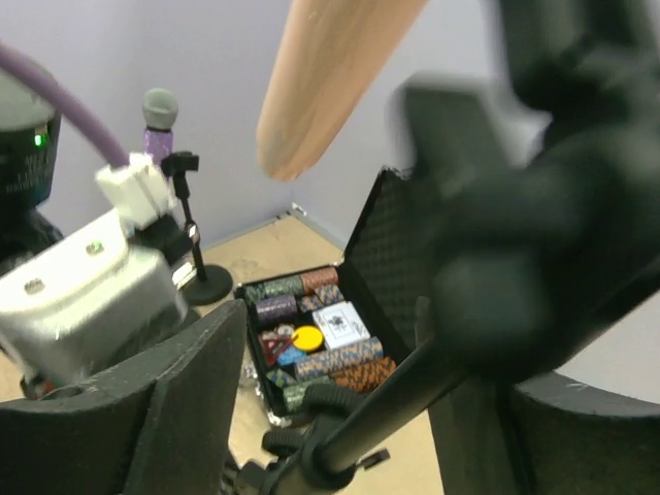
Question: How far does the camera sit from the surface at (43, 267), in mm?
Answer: 135 mm.

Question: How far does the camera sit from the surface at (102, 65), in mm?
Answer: 735 mm.

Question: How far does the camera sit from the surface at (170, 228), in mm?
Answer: 149 mm.

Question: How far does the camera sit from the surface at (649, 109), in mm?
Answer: 66 mm.

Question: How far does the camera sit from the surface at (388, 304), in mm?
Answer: 743 mm.

